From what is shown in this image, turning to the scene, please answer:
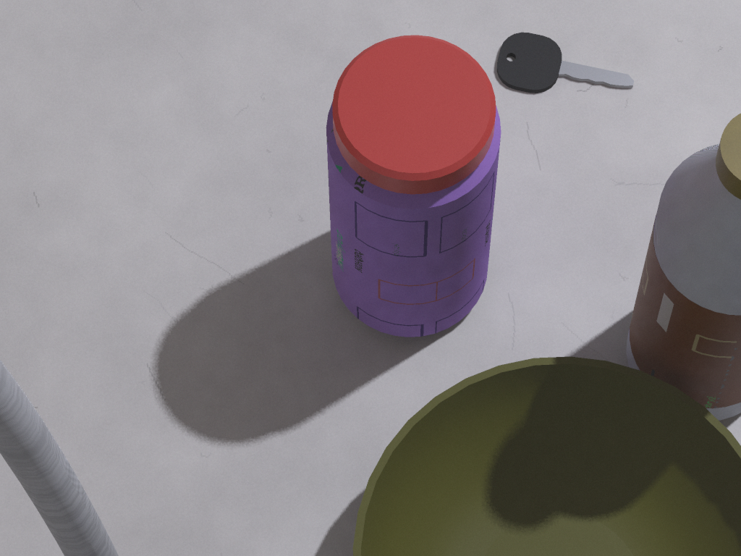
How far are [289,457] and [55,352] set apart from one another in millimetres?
105

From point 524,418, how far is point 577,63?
6.80 inches

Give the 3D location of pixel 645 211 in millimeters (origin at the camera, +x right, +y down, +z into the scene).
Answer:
(113, -28, 1038)

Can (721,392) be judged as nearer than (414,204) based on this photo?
No

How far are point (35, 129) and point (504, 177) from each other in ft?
0.646

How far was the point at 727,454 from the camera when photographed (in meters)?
0.951

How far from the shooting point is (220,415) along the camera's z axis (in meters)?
1.003

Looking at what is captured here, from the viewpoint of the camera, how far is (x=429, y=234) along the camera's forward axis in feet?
3.019

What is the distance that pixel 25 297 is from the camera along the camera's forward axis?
1024mm

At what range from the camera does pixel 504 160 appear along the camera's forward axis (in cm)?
104.8

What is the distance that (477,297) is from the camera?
101.2cm

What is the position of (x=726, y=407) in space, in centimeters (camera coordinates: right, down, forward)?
(14.0, 5.1, 98.9)

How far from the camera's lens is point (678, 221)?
885 mm

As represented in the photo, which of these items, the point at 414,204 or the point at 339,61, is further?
the point at 339,61

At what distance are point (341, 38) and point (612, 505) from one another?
23.6 cm

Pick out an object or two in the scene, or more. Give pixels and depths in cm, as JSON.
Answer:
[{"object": "key", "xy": [546, 66], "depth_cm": 106.2}]

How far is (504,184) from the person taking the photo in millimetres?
1044

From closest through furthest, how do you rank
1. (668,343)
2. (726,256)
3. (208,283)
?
(726,256), (668,343), (208,283)
